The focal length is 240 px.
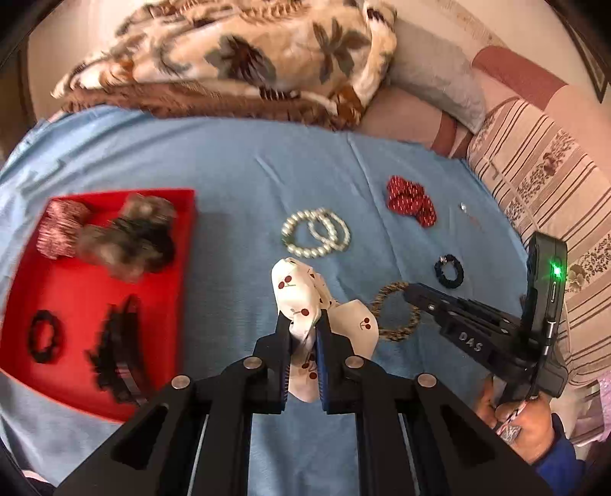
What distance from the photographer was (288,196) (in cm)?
30.8

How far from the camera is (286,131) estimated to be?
1.373ft

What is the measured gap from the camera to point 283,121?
1.485 ft

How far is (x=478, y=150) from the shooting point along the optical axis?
0.51m

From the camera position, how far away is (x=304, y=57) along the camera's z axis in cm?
33.2

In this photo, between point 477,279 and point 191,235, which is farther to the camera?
point 477,279

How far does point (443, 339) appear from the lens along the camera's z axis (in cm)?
23.5

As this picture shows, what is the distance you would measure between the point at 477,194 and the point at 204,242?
65.2cm

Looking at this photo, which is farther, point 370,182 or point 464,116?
point 464,116

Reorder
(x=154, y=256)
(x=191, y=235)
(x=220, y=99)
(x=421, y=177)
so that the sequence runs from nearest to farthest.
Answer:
(x=154, y=256), (x=191, y=235), (x=220, y=99), (x=421, y=177)

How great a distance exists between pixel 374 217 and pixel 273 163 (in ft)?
0.57

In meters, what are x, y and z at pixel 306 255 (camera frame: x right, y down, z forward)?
(0.002, 0.000, 0.259)

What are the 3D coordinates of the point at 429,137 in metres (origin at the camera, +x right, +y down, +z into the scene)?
(0.361, -0.340, 0.545)

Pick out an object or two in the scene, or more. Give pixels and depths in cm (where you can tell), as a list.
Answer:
- red rectangular tray (115, 301)
- white cherry-print fabric scrunchie (302, 305): 10.6 cm

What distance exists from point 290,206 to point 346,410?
0.26 metres

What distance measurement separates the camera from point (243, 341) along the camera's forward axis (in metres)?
0.19

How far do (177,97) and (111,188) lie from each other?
0.872 feet

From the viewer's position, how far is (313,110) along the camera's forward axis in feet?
1.45
